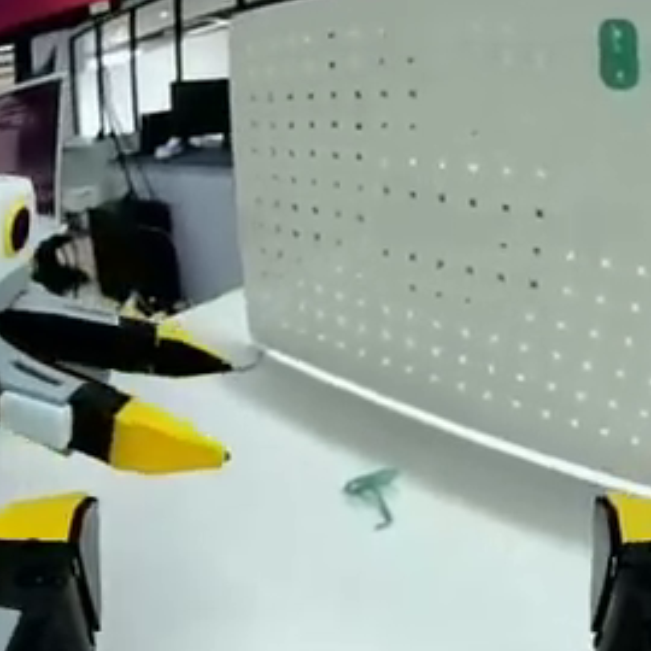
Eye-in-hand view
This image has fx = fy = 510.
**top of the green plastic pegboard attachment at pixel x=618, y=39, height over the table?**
about 333 mm

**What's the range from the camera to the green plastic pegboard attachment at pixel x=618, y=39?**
about 261 mm

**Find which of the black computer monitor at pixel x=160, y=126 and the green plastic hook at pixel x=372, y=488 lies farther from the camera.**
the black computer monitor

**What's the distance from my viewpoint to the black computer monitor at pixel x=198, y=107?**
about 2806 mm

